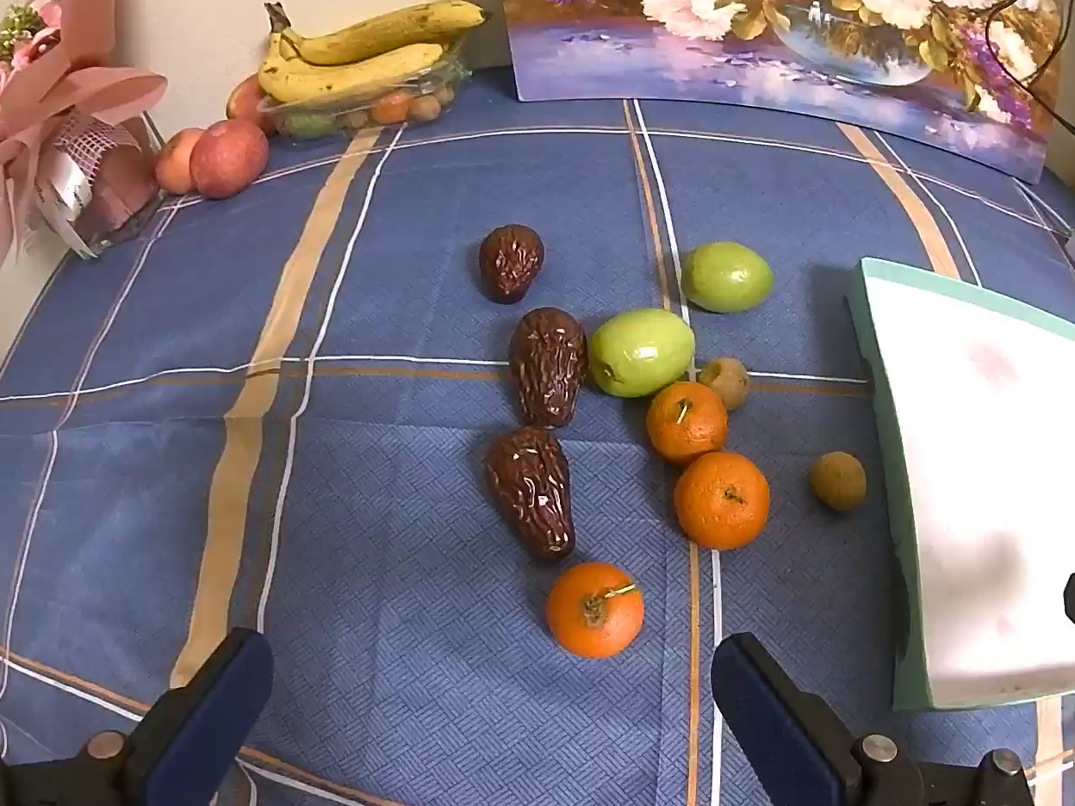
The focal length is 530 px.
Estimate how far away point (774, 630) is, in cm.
18.6
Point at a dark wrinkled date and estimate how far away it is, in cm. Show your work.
Pixel: (510, 253)
Opposite edges: (478, 263), (542, 263)
Apparent span = 542 − 478 = 64 px
True span ≈ 3.4 cm
Depth = focal length × true span / apparent span = 530 × 3.4 / 64 = 28.2 cm
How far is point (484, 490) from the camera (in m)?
0.233
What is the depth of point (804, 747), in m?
0.064
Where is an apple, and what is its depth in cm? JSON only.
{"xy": [639, 350], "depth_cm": 21.4}
